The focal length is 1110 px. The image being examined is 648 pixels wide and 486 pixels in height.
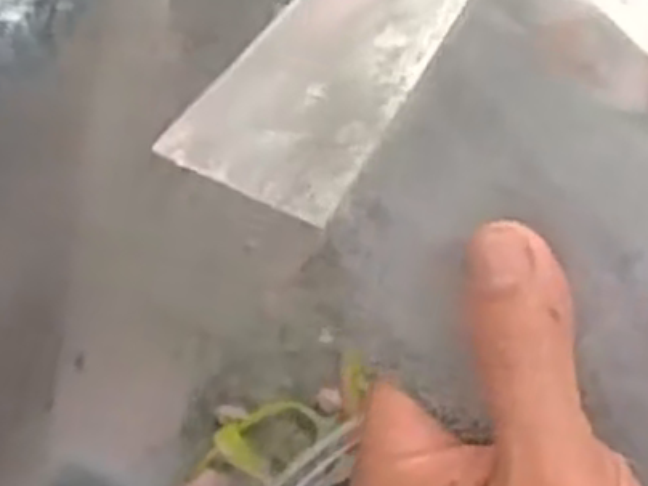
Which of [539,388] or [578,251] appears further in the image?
[578,251]

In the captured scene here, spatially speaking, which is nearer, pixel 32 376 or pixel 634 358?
pixel 634 358

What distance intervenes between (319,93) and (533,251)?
8.2cm

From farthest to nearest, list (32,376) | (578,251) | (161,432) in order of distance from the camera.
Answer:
(32,376) → (161,432) → (578,251)

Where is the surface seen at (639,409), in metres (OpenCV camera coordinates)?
(0.073, 0.039, 0.247)

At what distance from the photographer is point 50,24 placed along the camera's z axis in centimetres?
54.5

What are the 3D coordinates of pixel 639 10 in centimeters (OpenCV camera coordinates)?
(8.9, -6.6, 30.6)

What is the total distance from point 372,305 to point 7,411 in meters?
0.737

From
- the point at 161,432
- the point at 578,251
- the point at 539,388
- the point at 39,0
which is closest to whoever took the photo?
the point at 539,388

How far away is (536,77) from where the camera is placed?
25.8 cm

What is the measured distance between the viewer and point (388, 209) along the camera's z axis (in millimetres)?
258

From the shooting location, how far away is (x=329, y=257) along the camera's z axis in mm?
259

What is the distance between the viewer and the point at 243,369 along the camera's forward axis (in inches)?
33.29

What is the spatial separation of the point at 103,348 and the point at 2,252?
16.5cm

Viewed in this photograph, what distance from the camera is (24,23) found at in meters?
0.530

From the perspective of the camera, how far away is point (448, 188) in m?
0.257

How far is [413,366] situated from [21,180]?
0.774 meters

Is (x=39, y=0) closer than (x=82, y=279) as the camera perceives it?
Yes

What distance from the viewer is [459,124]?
25.8 cm

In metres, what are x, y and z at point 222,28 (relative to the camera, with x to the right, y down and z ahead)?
(-0.077, -0.172, 0.943)

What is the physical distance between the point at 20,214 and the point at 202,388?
239mm

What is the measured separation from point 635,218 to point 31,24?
354 mm

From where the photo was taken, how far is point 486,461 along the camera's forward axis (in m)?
0.241
